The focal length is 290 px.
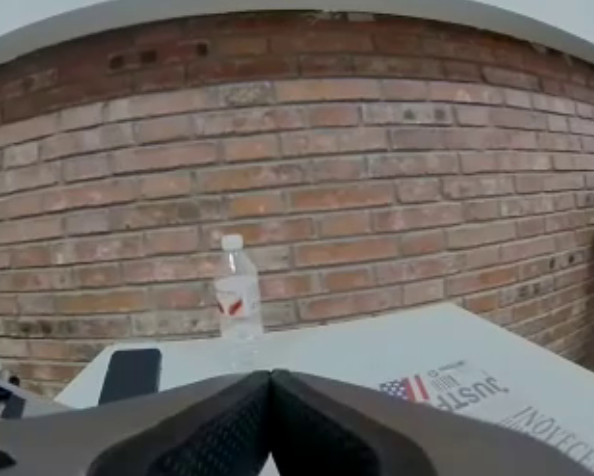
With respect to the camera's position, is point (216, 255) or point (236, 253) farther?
point (216, 255)

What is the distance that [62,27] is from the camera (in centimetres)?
40.3

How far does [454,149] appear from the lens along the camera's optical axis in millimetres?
656

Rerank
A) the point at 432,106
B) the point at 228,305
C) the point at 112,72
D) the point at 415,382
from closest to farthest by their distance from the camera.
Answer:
1. the point at 415,382
2. the point at 228,305
3. the point at 112,72
4. the point at 432,106

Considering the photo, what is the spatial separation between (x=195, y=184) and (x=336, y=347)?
1.406 ft

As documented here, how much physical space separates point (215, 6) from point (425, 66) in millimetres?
499

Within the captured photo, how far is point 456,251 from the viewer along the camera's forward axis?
26.82 inches

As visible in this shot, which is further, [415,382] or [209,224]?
[209,224]

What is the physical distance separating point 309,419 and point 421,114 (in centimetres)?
71.1

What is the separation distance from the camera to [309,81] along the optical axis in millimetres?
588

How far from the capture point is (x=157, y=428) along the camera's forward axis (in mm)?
63

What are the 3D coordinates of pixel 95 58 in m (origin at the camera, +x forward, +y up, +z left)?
(0.507, 0.409, 0.449)

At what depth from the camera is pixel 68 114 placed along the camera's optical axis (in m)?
0.511

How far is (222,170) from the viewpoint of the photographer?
0.579 m

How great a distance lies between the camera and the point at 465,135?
2.161ft

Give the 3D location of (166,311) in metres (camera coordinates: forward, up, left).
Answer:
(0.587, -0.161, 0.280)

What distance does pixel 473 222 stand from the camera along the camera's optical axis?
0.682 metres

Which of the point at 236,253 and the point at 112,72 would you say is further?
the point at 112,72

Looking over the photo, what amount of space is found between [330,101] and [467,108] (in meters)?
0.363

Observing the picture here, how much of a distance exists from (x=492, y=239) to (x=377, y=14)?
63.2cm

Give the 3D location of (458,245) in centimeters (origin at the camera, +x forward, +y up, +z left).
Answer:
(68.0, -2.0, -39.6)

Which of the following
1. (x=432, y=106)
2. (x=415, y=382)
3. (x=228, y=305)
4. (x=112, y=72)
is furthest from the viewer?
(x=432, y=106)

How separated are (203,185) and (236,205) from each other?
7.9cm
